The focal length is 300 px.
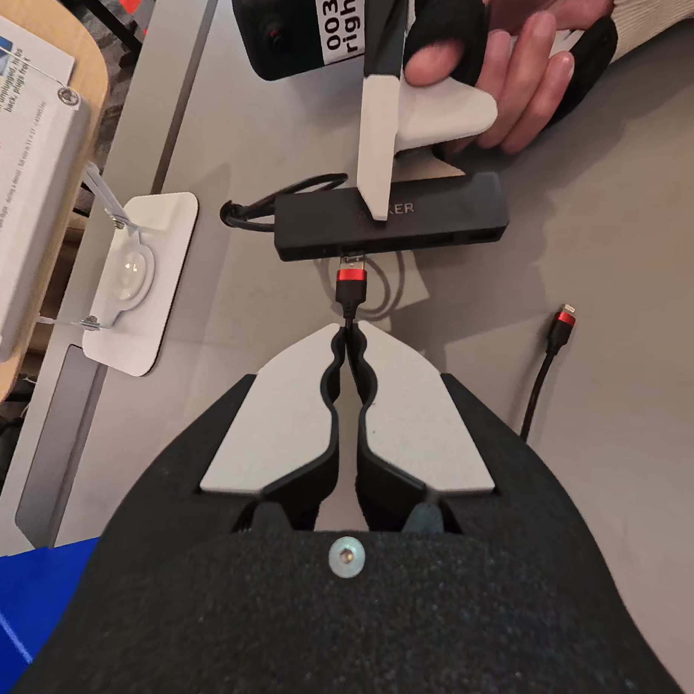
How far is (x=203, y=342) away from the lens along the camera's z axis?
1.033ft

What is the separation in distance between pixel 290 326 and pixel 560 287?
0.20 meters

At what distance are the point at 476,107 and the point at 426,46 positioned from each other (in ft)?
0.10

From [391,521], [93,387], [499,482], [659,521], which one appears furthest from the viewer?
[93,387]

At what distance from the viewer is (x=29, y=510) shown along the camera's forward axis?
41.3 cm

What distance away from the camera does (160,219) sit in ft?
1.26

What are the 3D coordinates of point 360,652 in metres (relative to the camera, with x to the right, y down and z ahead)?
(0.002, 0.040, 0.039)

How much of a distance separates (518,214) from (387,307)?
0.346 ft

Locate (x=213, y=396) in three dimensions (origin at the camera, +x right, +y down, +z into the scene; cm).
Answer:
(-12.9, 4.8, 29.5)

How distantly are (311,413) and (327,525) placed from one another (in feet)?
0.59

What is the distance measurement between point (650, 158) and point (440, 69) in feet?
0.46

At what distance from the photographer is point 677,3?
148 mm

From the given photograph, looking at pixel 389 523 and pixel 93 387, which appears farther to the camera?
pixel 93 387

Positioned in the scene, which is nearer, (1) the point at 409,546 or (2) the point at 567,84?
(1) the point at 409,546

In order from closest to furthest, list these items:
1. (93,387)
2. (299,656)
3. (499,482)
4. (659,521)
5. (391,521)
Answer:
(299,656)
(499,482)
(659,521)
(391,521)
(93,387)

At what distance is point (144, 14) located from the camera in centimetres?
120.3

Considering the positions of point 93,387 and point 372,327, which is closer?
point 372,327

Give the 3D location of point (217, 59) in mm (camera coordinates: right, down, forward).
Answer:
(-167, -371, 394)

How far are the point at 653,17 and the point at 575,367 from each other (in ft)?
0.60

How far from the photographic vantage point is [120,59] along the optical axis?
2.31 meters

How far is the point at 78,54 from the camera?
246 millimetres

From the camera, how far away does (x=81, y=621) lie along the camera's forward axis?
4.6 centimetres

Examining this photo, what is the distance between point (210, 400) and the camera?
296 mm
